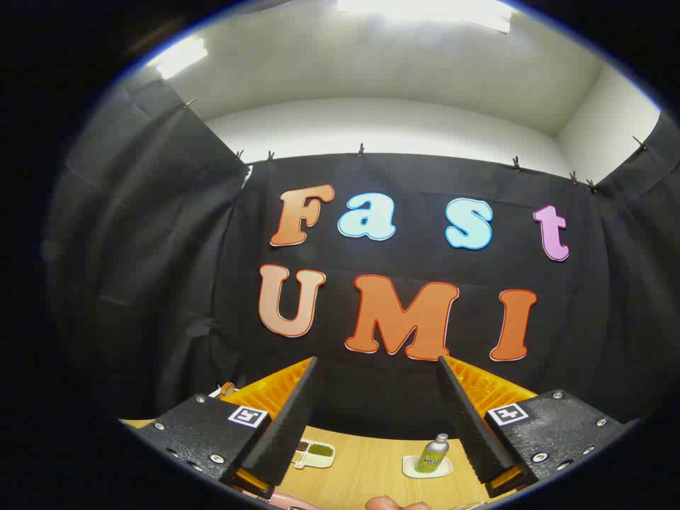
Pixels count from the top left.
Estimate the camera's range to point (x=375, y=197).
About 0.960 m.
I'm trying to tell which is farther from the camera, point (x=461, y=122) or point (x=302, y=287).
Point (x=461, y=122).
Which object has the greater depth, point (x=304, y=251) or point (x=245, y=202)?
Point (x=245, y=202).
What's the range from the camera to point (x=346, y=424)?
About 0.649 m.
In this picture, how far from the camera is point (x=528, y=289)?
About 0.631 m.
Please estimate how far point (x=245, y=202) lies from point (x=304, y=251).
About 0.528 m.
